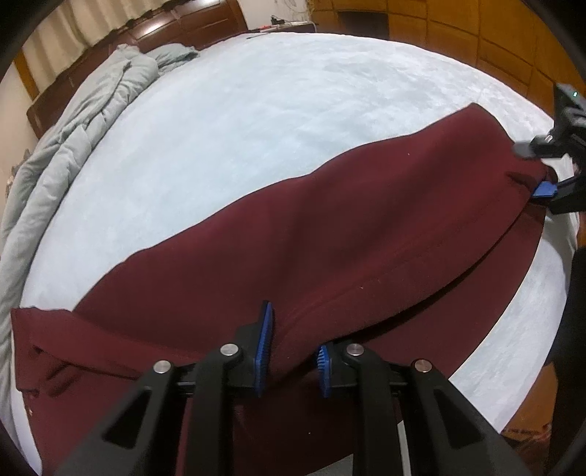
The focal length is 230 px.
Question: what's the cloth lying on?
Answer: a white padded surface, like a bed

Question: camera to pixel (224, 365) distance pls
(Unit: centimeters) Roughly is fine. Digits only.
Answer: 7

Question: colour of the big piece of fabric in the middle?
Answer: dark red, maroon

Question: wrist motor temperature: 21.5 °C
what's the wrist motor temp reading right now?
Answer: The wrist motor is at 21.5 °C.

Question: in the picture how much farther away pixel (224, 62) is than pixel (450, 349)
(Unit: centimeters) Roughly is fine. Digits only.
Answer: 46

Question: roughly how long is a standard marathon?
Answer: A marathon is about 42.2 km long.

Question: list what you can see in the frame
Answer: A large piece of fabric, a light padded surface, a bunched grey cloth, black gripper fingers, and some brown wooden-looking panels.

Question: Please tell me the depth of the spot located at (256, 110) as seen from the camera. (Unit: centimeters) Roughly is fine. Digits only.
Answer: 29

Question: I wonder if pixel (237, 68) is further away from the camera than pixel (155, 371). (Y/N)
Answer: Y

